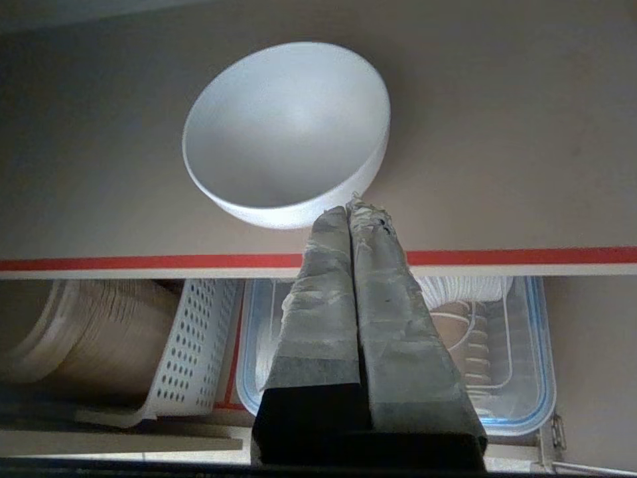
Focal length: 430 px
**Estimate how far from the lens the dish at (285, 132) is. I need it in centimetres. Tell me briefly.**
Around 30.0 centimetres.

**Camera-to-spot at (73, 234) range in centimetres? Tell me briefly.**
31.2 centimetres, roughly.

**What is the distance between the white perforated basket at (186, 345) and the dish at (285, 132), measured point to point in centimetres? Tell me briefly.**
Close to 36.2 centimetres.

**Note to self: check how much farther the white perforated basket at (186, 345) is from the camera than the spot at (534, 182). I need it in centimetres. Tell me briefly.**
Around 29.1 centimetres deeper.

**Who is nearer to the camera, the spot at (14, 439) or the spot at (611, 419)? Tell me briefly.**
The spot at (14, 439).

